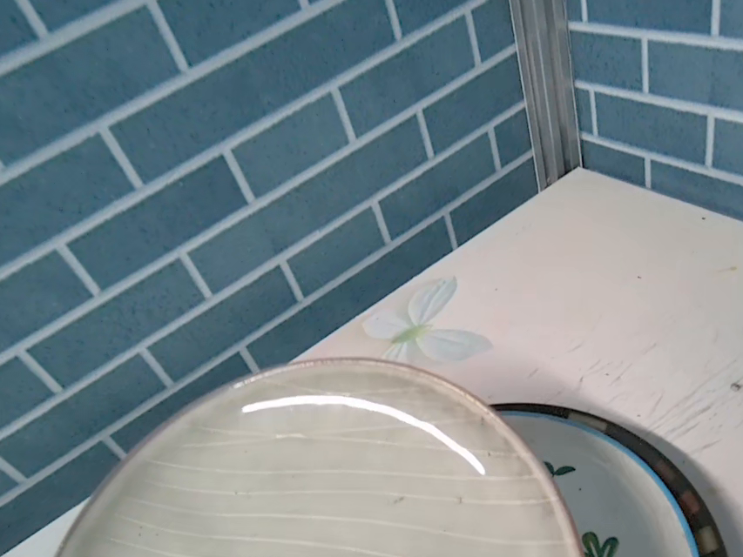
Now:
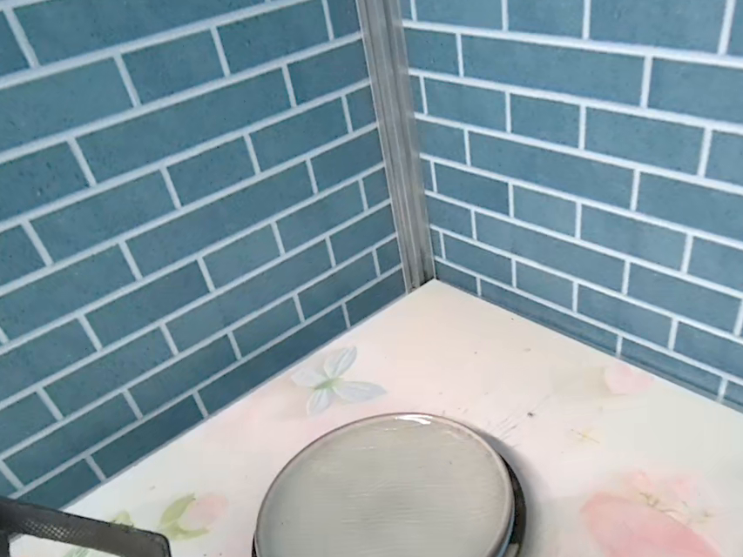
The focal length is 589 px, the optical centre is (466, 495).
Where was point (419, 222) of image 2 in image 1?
[559, 79]
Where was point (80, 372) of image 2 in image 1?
[75, 327]
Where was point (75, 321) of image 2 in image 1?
[55, 255]
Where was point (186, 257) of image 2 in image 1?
[207, 150]
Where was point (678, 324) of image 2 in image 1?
out of view
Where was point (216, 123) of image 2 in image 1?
out of view
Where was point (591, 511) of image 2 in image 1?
out of view
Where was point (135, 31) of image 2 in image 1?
out of view
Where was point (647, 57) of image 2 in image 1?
out of view
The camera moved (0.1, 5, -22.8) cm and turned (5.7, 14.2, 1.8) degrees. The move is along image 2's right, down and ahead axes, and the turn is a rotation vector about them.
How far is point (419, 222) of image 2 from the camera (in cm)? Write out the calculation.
Same point in image 1: (559, 79)
Lens distortion: small, but non-square pixels can throw off triangulation
Depth ≈ 77.7 cm
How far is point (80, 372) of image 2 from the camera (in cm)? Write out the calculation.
Same point in image 1: (75, 327)
Lens distortion: small, but non-square pixels can throw off triangulation
Depth ≈ 57.2 cm
